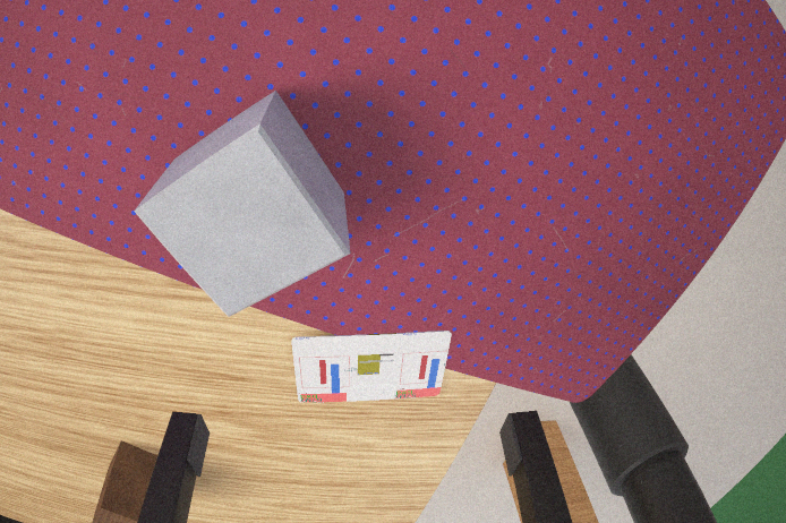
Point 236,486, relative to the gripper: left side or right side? Left.
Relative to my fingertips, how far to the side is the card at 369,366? 0.9 centimetres right.
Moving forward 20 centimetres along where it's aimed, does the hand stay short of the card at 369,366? No.
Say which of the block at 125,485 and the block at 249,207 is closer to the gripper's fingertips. The block at 249,207.
